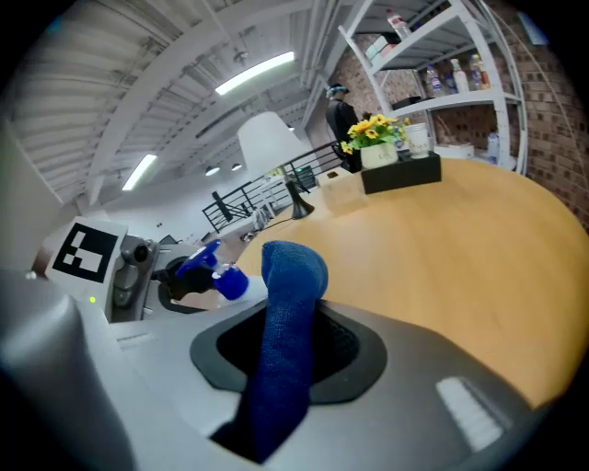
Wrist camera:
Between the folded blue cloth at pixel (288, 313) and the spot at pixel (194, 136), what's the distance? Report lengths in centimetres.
Looks like 423.2 cm.

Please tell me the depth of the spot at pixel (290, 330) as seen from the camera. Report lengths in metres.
I'd estimate 0.071 m.

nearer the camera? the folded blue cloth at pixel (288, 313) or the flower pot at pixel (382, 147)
That's the folded blue cloth.

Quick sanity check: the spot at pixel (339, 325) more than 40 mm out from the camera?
Yes.

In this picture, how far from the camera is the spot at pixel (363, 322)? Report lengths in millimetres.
Approximately 62 mm.

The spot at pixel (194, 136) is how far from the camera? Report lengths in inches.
Estimated at 103.3 in.

